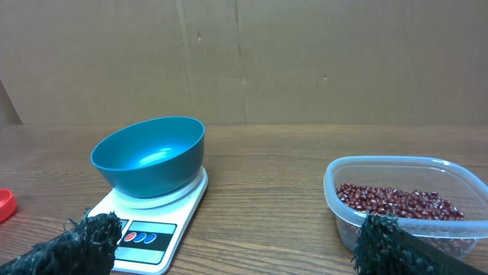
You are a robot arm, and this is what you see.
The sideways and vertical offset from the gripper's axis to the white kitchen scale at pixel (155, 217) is 12.0cm left and 16.9cm down.
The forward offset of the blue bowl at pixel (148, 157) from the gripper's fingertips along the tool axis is 31.1cm.
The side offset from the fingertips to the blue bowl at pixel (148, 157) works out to 16.9cm left.
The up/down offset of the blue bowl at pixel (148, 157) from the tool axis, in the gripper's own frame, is 14.5cm down.
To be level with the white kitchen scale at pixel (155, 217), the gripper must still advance 18.8cm.
